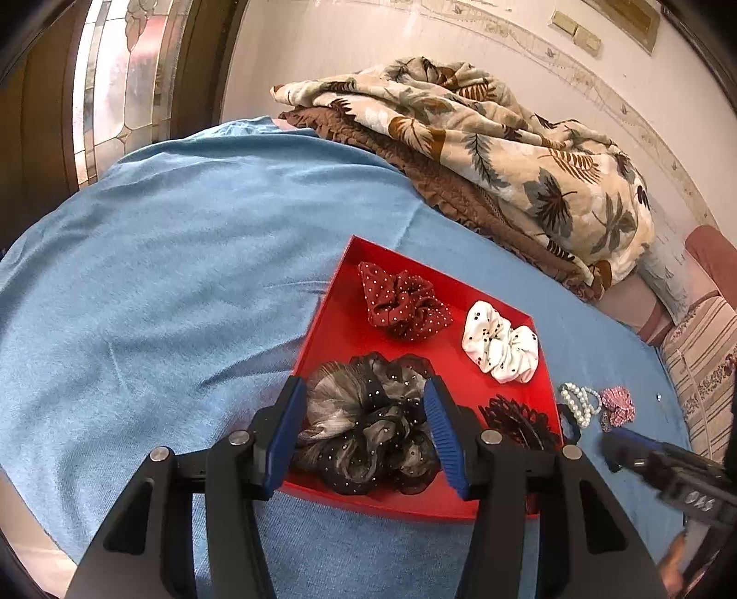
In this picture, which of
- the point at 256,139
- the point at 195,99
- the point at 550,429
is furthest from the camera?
the point at 195,99

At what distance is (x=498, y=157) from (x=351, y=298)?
420 mm

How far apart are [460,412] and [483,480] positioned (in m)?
0.030

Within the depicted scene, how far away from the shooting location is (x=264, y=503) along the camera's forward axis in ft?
0.410

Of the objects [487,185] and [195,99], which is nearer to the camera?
[487,185]

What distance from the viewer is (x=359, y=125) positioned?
1.724ft

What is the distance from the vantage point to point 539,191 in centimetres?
42.6

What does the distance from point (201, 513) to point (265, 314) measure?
15.7 cm

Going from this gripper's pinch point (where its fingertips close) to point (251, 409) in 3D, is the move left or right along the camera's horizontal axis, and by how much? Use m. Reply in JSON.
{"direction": "left", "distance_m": 0.073}

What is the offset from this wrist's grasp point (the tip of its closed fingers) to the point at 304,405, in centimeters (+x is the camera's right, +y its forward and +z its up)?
(-2.5, -2.3, -0.4)

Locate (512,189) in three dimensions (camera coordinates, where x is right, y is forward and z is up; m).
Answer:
(0.272, 0.441, 0.222)

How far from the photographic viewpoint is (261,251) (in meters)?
0.268

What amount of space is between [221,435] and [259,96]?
1129 millimetres

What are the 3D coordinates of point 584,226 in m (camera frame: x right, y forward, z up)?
(0.444, 0.431, 0.166)

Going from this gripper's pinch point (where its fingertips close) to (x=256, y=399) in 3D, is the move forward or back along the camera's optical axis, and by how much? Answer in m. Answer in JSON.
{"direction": "forward", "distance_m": 0.038}

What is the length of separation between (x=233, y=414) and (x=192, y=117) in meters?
1.019

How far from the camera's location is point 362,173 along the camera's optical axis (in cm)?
47.5

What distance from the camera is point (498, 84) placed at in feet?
1.679

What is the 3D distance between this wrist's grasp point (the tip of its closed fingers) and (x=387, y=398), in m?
0.027

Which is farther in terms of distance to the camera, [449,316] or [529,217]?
[529,217]

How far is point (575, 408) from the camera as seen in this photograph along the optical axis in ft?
0.826

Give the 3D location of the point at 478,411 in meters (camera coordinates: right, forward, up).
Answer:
(0.098, 0.223, -0.090)

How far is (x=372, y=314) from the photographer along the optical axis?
0.217 metres

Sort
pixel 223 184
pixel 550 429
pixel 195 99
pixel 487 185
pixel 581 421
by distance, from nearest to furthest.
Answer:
1. pixel 550 429
2. pixel 581 421
3. pixel 223 184
4. pixel 487 185
5. pixel 195 99

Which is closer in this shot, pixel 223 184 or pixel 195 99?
pixel 223 184

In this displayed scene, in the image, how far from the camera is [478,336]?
0.260m

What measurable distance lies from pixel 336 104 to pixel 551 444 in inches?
26.96
